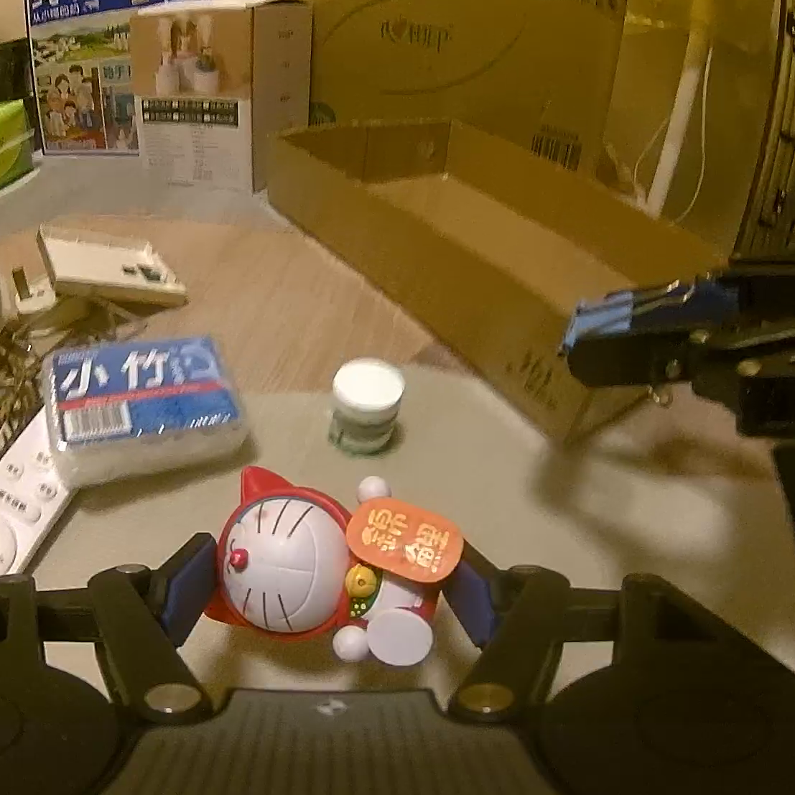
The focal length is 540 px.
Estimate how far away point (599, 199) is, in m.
0.377
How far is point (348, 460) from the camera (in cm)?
24.2
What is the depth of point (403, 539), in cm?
13.1
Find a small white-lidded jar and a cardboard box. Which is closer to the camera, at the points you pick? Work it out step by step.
Small white-lidded jar: at (366, 385), depth ~ 23.2 cm
Cardboard box: at (219, 67), depth ~ 38.3 cm
Compare the depths: 23.2 < 38.3
Closer to the camera: small white-lidded jar
